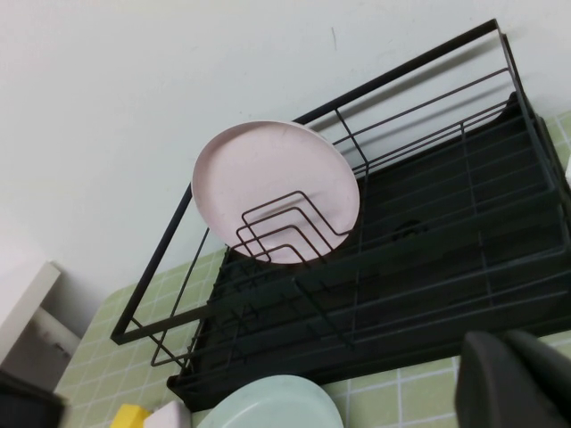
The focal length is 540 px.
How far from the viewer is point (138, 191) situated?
833 millimetres

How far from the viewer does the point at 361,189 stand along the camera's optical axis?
2.286 ft

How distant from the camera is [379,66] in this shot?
2.121ft

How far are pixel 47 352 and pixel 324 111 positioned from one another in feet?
2.308

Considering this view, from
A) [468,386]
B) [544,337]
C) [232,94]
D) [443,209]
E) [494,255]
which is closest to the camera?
[468,386]

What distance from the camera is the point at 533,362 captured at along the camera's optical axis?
0.099 metres

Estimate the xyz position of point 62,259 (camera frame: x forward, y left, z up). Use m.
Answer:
(0.965, 0.391, -0.059)

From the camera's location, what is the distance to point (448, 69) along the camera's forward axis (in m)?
0.634

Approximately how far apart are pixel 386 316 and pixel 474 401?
1.359 feet

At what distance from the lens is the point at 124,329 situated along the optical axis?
55.2 cm

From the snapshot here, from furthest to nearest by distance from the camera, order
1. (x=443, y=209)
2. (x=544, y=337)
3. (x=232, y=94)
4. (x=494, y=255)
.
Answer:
(x=232, y=94)
(x=443, y=209)
(x=494, y=255)
(x=544, y=337)

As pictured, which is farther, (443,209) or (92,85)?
(92,85)

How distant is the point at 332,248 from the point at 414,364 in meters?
0.178

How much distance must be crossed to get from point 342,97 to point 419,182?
0.455 ft

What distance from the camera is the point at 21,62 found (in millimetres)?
725

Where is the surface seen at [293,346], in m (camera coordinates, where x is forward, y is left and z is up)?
(0.526, -0.009, -0.117)

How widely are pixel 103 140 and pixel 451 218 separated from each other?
49.9 cm

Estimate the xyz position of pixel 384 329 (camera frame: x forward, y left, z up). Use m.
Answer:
(0.496, -0.092, -0.095)

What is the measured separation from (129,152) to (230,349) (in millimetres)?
358

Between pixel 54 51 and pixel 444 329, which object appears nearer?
pixel 444 329

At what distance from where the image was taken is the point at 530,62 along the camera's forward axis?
61.3 centimetres

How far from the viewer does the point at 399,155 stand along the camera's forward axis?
2.314 ft

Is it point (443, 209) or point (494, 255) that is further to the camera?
point (443, 209)
